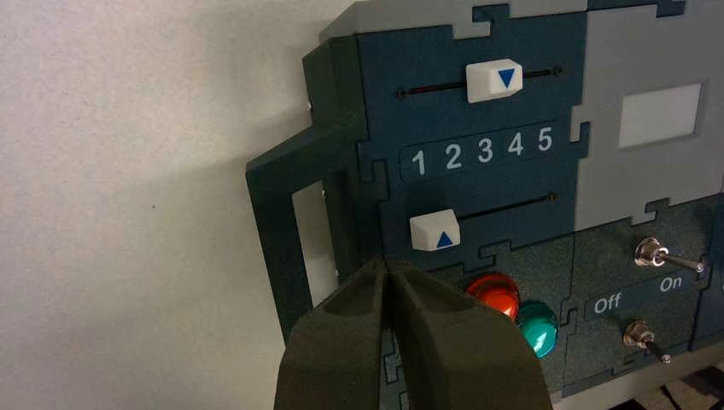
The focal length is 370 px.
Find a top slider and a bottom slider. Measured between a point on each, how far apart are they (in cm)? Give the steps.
Top slider: pixel (494, 81), depth: about 13.1 cm
Bottom slider: pixel (434, 230), depth: about 14.4 cm
Gap across the image: about 5.7 cm
Depth gap = 14.4 - 13.1 = 1.3 cm
Straight-line distance = sqrt(gap across the image^2 + depth gap^2) = sqrt(5.7^2 + 1.3^2) = 5.8 cm
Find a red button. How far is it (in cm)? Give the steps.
Position in the image: (494, 295)
Edges: (474, 277), (519, 303)
Span in the image = sqrt((519 - 474)^2 + (303 - 277)^2) = 52 px
Physical span: about 2.4 cm
Distance = focal length * physical span / span in the image = 370 * 2.4 / 52 = 17.1 cm
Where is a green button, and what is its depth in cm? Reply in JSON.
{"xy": [538, 328], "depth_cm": 18.2}
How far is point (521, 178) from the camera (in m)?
0.16
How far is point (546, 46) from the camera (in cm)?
15.0
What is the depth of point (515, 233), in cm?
17.2
